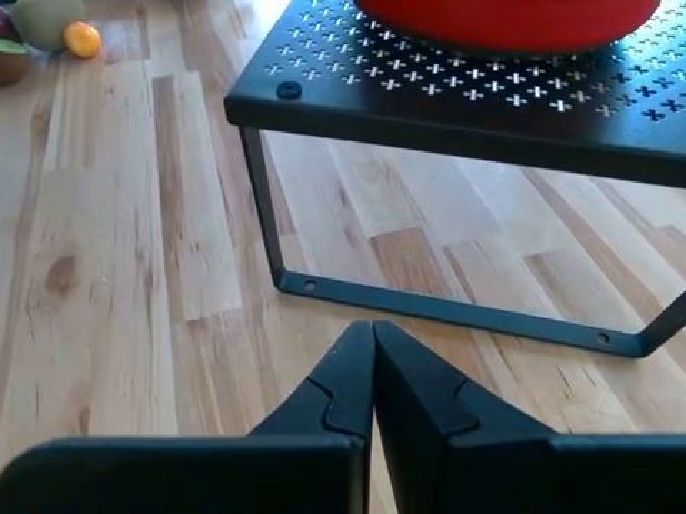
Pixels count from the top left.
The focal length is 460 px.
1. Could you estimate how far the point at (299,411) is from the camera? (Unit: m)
0.063 m
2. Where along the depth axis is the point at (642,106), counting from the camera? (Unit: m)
0.171 m
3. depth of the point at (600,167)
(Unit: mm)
162 mm
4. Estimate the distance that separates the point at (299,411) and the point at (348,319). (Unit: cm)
20.9 cm
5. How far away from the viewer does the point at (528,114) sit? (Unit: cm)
16.9 cm
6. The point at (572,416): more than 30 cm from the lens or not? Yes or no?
No
